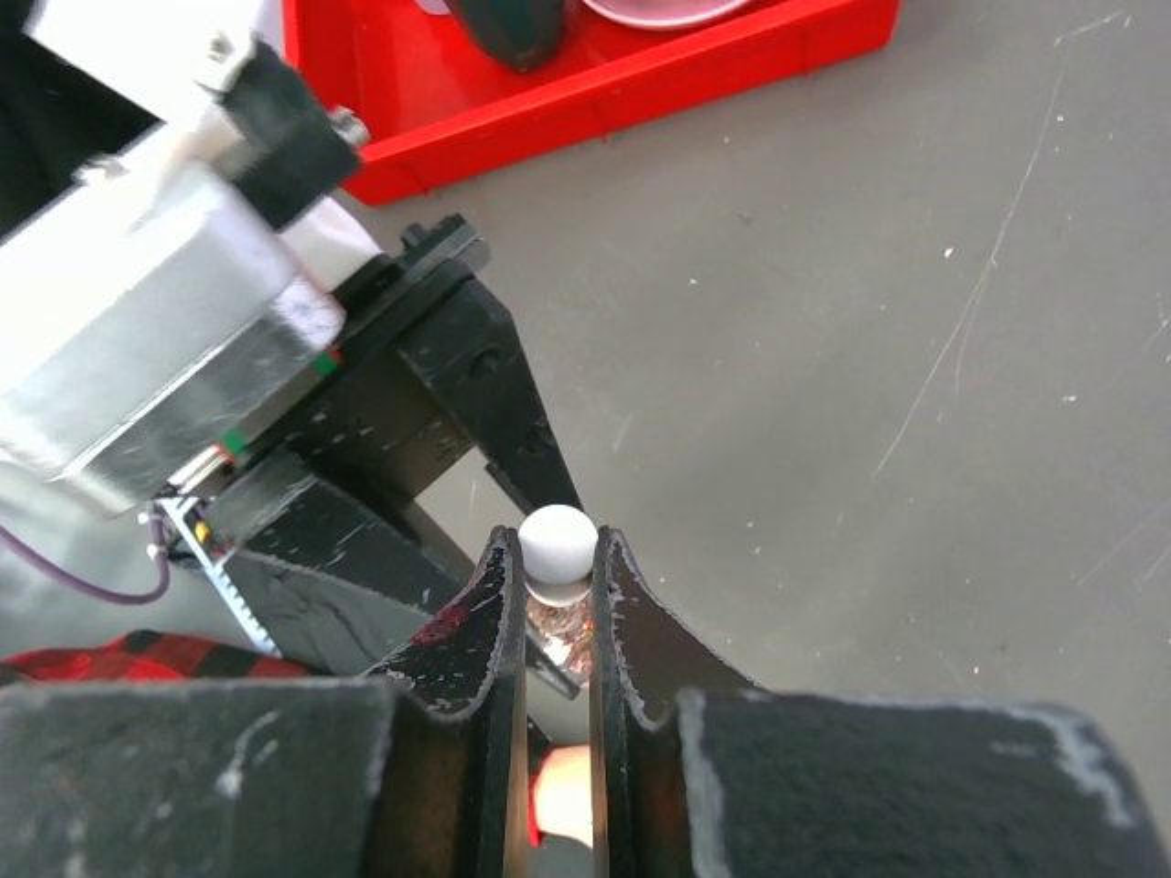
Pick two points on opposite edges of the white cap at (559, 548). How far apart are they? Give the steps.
Physical size: about 1.8 cm
Endpoints: (552, 505), (569, 602)
Apparent size = sqrt((569 - 552)^2 + (602 - 505)^2) = 98 px
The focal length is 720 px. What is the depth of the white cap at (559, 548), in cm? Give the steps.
Distance from the camera = focal length * physical size / apparent size = 720 * 1.8 / 98 = 13.2 cm
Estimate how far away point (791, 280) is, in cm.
47.3
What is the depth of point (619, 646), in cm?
8.7
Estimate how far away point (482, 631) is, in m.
0.09
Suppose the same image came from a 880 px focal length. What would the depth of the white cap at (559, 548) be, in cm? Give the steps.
Distance from the camera = focal length * physical size / apparent size = 880 * 1.8 / 98 = 16.2 cm
